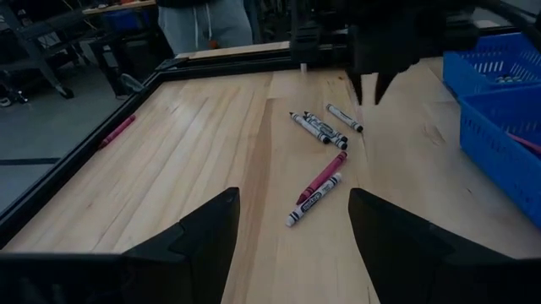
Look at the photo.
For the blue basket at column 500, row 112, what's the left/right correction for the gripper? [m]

0.235 to the right

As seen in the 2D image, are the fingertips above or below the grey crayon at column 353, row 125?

Below

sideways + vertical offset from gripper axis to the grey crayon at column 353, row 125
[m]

0.096 to the right / 0.032 down

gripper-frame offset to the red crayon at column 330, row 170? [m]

0.052 to the right / 0.064 down / 0.181 forward

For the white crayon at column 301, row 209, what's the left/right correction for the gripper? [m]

0.017 to the right

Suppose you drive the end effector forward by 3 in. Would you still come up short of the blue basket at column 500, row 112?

Yes

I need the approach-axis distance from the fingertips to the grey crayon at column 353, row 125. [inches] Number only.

10.1

